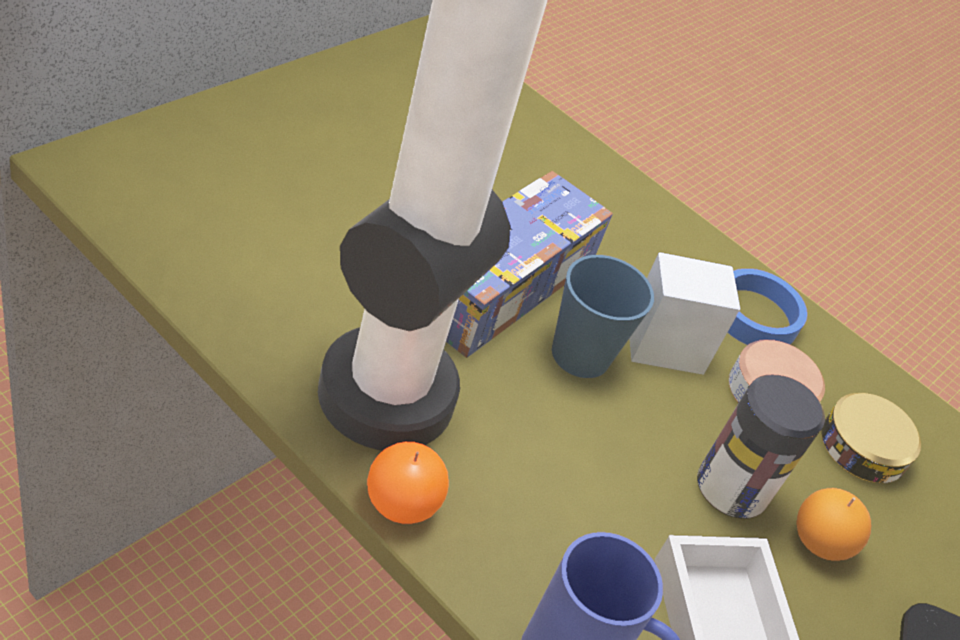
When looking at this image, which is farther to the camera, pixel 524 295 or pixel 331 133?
pixel 331 133

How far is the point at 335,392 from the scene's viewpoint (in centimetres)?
93.8

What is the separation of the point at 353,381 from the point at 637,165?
1.898 meters

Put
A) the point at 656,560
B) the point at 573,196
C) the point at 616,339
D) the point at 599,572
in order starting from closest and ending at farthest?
the point at 599,572 → the point at 656,560 → the point at 616,339 → the point at 573,196

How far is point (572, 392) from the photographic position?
1.047 m

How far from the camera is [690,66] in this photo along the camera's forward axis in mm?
3111

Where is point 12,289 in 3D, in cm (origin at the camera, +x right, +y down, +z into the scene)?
(-49.2, -3.2, 121.0)

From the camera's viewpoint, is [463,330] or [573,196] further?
[573,196]

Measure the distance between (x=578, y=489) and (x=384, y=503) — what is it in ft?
0.601

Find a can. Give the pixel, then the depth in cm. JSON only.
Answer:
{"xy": [760, 445], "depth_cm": 92.2}

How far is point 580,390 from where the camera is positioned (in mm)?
1051

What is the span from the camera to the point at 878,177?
2.945 meters

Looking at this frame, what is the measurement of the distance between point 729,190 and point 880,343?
523mm

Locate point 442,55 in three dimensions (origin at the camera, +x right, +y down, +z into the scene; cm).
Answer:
(-2.3, -16.5, 71.8)

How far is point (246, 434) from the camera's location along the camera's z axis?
70.73 inches

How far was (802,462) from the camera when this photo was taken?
1.053 m

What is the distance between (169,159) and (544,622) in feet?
2.009

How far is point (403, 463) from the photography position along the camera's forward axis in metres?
0.877
